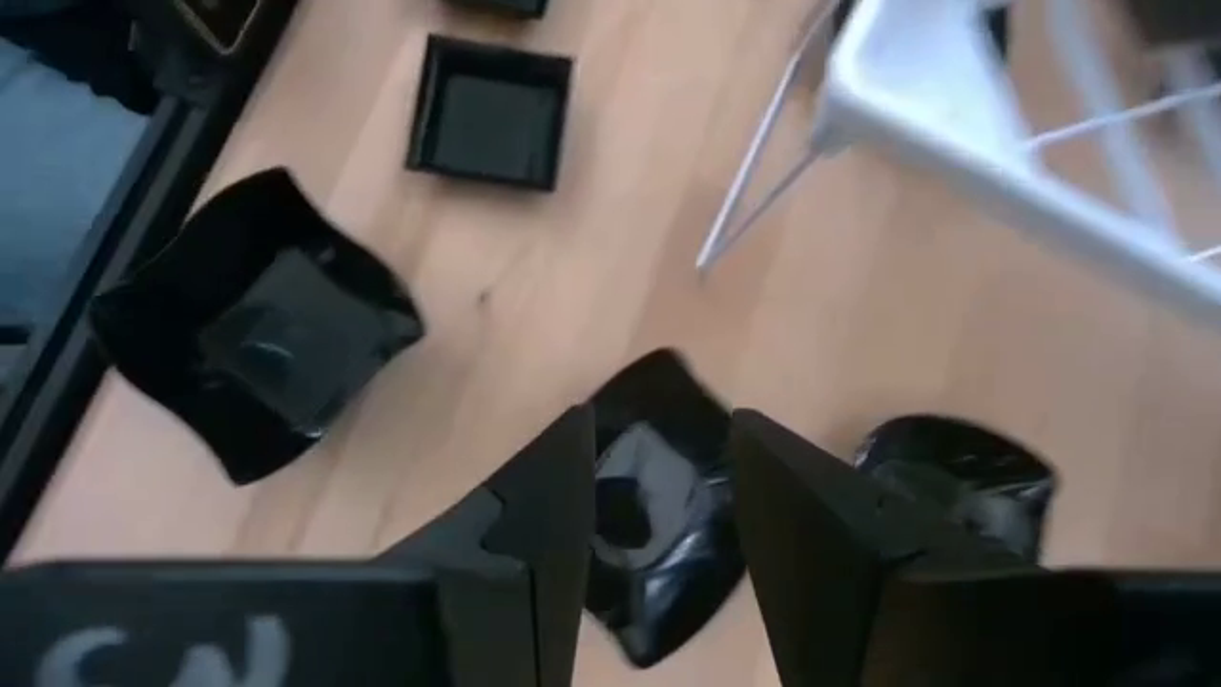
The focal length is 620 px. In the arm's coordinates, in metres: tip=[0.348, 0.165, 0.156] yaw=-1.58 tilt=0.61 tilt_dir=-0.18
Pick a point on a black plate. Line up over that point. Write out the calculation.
Black plate: pixel (649, 516)
Spot straight below the gripper: (590, 473)
Error right in the picture: about 0.020 m
Error up in the picture: about -0.016 m
Picture right, in the arm's axes = (cos(yaw), sin(yaw)) = (cos(-1.58), sin(-1.58)) = (-0.009, -1.000)
Picture up, in the arm's axes = (-sin(yaw), cos(yaw)) = (1.000, -0.009)
Move = error right * picture right + error up * picture up = 0.020 * (-0.009, -1.000) + (-0.016) * (1.000, -0.009) = (-0.016, -0.020) m
Target = tip + move = (0.348, 0.165) + (-0.016, -0.020) = (0.332, 0.145) m
Distance to move = sqrt((-0.016)^2 + (-0.020)^2) = 0.026 m
Lined up to begin with (within 0.02 m)? 0.026 >= 0.02, so no
